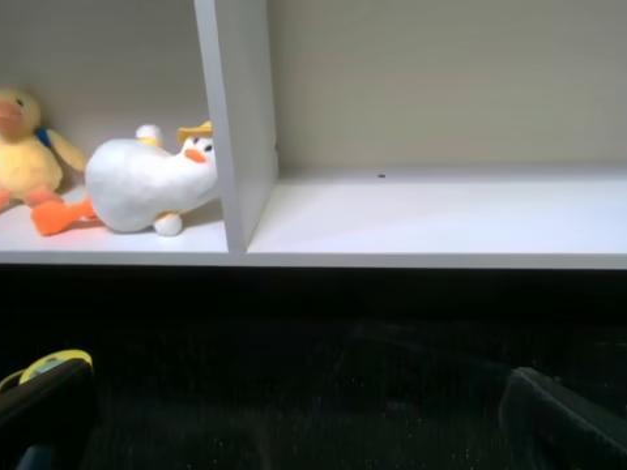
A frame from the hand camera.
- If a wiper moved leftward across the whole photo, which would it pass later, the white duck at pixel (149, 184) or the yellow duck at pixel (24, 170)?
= the yellow duck
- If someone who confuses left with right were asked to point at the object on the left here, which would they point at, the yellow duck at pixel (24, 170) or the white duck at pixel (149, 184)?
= the white duck
